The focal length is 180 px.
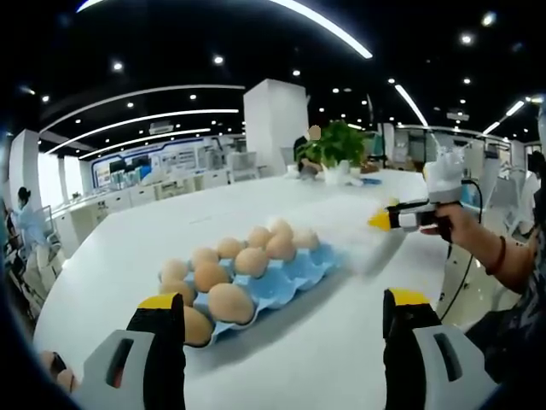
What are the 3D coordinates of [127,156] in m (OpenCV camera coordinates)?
(-5.072, -1.753, 4.267)

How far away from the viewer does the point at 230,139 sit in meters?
5.771

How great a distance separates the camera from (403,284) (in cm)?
19.1

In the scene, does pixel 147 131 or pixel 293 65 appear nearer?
pixel 293 65

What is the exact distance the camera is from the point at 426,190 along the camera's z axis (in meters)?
0.733

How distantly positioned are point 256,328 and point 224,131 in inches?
252.98

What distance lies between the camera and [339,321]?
16.1 centimetres

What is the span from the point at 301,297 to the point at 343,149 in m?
0.777

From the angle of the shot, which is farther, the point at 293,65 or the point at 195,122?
the point at 195,122

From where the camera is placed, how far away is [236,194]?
34.80 inches

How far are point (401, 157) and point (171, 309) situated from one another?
7.292m

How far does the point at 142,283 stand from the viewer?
22.4 centimetres

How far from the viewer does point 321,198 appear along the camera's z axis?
0.681 metres

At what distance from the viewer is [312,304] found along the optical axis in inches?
7.60

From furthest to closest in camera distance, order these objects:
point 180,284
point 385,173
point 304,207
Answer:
point 385,173, point 304,207, point 180,284

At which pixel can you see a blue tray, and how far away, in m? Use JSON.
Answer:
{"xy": [281, 282], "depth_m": 0.200}

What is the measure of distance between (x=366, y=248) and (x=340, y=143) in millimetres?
647

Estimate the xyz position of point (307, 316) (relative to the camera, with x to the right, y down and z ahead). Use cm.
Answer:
(3.1, 11.9, 17.5)
